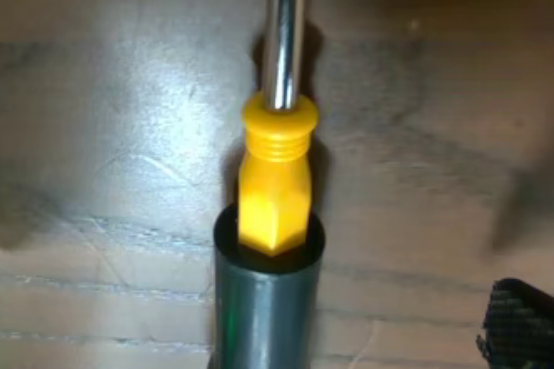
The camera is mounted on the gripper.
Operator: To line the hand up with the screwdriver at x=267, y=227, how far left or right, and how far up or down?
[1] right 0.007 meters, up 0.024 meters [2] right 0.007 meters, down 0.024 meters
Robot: [1] right 0.007 meters, up 0.024 meters
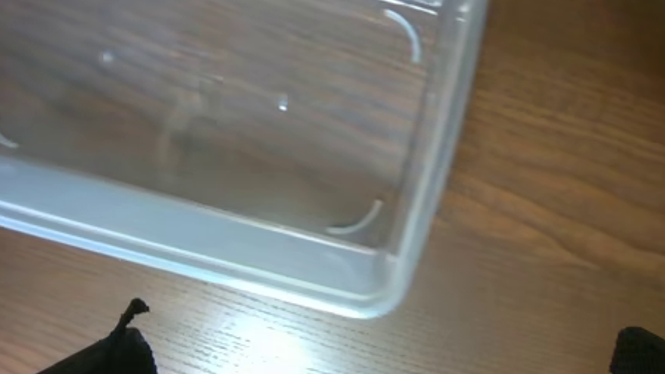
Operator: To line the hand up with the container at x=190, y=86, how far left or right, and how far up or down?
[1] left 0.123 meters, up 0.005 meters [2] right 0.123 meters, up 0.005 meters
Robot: [1] left 0.123 meters, up 0.005 meters
